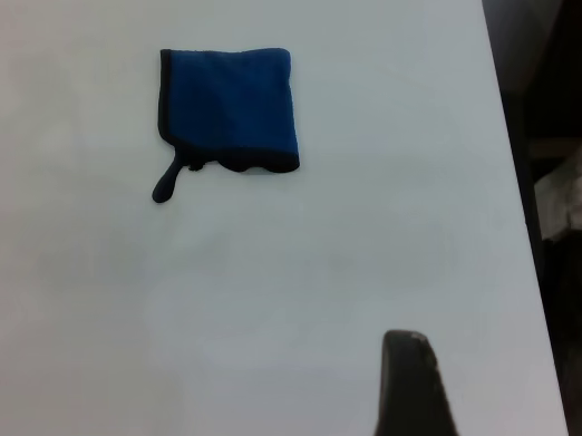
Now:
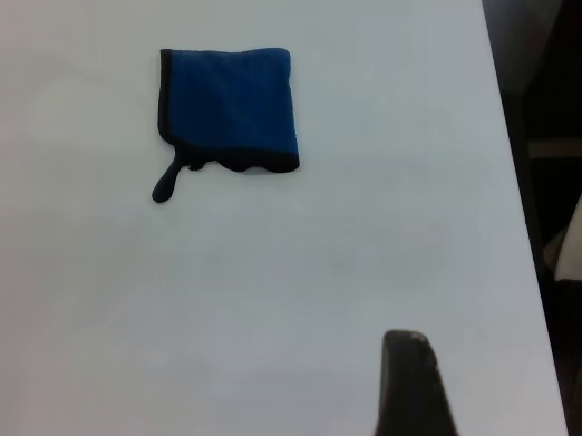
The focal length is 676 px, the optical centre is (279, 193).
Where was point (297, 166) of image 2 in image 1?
[297, 166]
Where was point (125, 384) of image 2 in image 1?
[125, 383]
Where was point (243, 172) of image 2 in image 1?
[243, 172]
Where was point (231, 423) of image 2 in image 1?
[231, 422]
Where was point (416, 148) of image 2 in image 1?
[416, 148]
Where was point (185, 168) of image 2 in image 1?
[185, 169]
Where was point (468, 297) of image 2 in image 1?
[468, 297]
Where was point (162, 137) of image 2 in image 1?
[162, 138]
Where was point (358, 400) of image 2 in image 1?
[358, 400]
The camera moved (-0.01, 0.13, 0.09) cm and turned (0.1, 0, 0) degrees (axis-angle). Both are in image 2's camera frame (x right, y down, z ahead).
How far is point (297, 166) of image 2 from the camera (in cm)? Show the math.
In image 1: (297, 166)
Lens distortion: small
With the camera's turn undone = (297, 166) rotated by (-0.1, 0, 0) degrees = (297, 167)
Disparity in y = 167 − 166 = 1 px, too small to triangulate
Estimated depth ≈ 54.4 cm
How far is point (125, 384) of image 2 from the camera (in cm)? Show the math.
In image 1: (125, 383)
Lens distortion: small
With the camera's turn undone = (125, 383) rotated by (-0.1, 0, 0) degrees = (125, 384)
Disparity in x = 125 − 125 = 0 px, too small to triangulate
Estimated depth ≈ 46.0 cm
